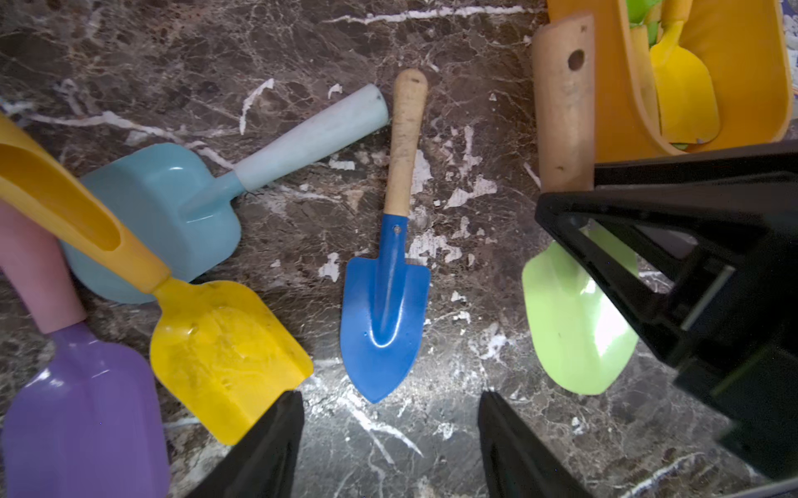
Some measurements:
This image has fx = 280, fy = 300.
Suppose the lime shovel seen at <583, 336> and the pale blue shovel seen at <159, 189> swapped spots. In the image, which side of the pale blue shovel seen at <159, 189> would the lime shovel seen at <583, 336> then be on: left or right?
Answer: left
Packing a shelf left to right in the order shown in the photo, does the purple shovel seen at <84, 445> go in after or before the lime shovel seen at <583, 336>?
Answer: before
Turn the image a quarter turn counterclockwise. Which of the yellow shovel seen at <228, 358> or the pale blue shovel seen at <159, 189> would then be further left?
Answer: the pale blue shovel
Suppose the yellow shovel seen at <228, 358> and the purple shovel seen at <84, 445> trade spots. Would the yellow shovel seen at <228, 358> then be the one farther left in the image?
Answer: yes
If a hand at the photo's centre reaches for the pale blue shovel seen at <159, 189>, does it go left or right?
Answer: left
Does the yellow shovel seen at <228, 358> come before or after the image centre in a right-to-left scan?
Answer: after
